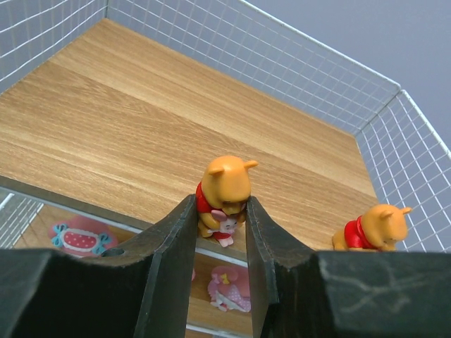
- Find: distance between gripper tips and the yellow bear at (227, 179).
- around 0.027 meters
